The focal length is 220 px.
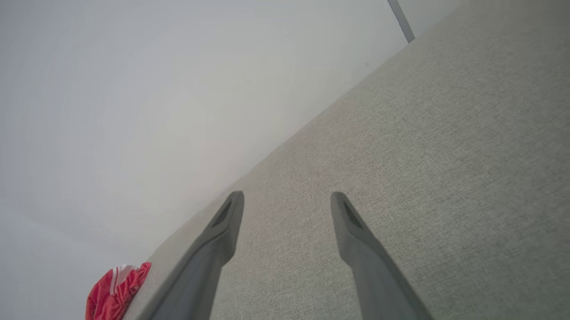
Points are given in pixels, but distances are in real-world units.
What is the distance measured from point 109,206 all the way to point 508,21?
1.07 meters

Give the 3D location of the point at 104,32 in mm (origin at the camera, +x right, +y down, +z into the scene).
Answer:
(-401, -281, 477)

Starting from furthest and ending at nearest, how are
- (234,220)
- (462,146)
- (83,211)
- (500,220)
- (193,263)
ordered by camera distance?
(83,211), (462,146), (500,220), (234,220), (193,263)

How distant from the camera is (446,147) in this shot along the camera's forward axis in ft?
0.62

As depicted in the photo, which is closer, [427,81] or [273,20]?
[427,81]

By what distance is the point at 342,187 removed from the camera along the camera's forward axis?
9.48 inches

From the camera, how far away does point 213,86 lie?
0.56m

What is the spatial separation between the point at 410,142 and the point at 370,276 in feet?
0.61

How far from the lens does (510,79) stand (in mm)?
187

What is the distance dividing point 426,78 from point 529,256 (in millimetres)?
216

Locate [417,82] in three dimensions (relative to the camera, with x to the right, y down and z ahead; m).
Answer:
(0.165, -0.096, 0.274)

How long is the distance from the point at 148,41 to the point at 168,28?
58 millimetres

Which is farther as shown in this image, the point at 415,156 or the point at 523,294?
the point at 415,156

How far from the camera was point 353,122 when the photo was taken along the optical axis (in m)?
0.31

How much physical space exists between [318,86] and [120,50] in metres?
0.48

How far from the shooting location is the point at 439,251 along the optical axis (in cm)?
14.9

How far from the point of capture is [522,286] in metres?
0.11

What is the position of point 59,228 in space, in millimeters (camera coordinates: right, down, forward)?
(-861, 266, 809)

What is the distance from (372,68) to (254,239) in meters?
0.51

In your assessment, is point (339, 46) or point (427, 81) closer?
point (427, 81)

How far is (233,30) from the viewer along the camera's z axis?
0.50m

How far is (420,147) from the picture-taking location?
207 mm

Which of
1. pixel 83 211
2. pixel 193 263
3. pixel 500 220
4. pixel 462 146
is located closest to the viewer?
pixel 193 263
